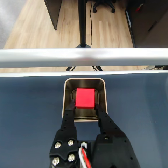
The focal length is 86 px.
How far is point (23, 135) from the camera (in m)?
0.20
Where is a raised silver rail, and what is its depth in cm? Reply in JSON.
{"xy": [90, 57], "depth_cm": 16.8}
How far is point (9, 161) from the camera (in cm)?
18.3
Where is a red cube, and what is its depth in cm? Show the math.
Position in the image: (85, 97)
Opposite edges: (85, 88), (85, 108)
Span in the image = 108 - 88 = 20 px
True span ~ 3.5 cm
Distance = focal length * true span / span in the image = 86 * 3.5 / 20 = 15.1 cm
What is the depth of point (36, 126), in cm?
20.5
